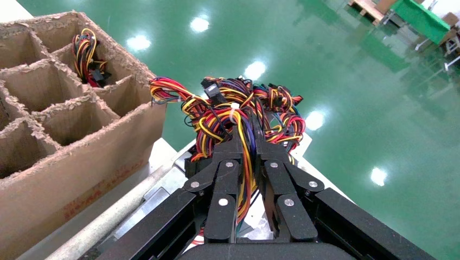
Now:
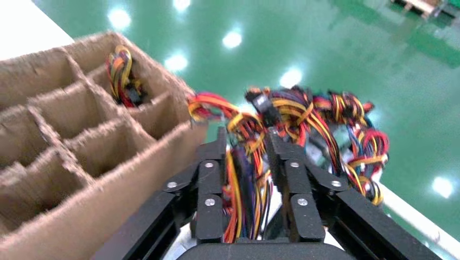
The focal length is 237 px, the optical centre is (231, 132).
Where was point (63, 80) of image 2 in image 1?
[25, 54]
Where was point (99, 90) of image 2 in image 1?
[63, 67]
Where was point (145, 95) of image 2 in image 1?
[108, 76]
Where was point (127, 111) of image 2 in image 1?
[92, 88]
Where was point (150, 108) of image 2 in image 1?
[114, 87]
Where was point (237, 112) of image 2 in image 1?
[190, 96]
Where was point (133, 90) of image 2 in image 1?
[97, 70]
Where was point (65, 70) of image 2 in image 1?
[27, 45]
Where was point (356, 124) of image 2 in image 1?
[286, 111]
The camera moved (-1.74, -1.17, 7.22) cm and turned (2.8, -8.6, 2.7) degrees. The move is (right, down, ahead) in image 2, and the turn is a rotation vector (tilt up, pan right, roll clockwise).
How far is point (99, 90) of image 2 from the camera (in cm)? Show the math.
Match in image 1: (63, 67)
Lens distortion: small
With the camera's turn undone = (63, 67) rotated by (-2.8, 8.6, -2.7) degrees = (111, 91)
Disparity in x = 111 − 99 = 12 px
Pixels from centre = 111 − 231 = -120 px
Depth = (focal length × move right − pixels from centre × move ahead) ÷ disparity = (237 × (-1.74) − (-120) × 7.22) ÷ 12 = (-412.38 − (-866.4)) ÷ 12 = 454.02 ÷ 12 = 37.8 cm
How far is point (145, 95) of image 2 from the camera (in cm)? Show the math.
Match in image 1: (108, 76)
Lens distortion: small
With the camera's turn undone = (108, 76) rotated by (-2.8, 8.6, -2.7) degrees = (149, 96)
Disparity in x = 149 − 145 = 4 px, too small to triangulate
Depth by eye ≈ 46.5 cm
